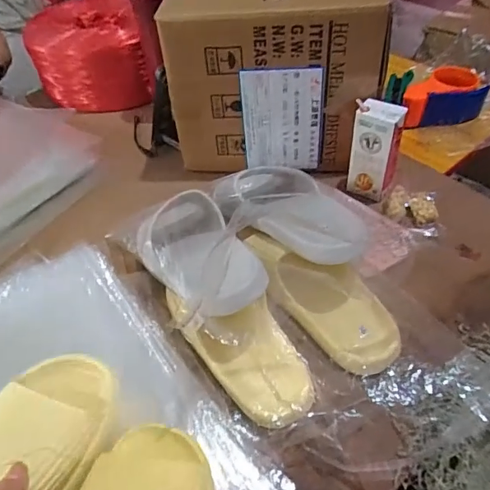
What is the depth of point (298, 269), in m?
0.488
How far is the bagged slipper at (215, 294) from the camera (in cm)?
48.8
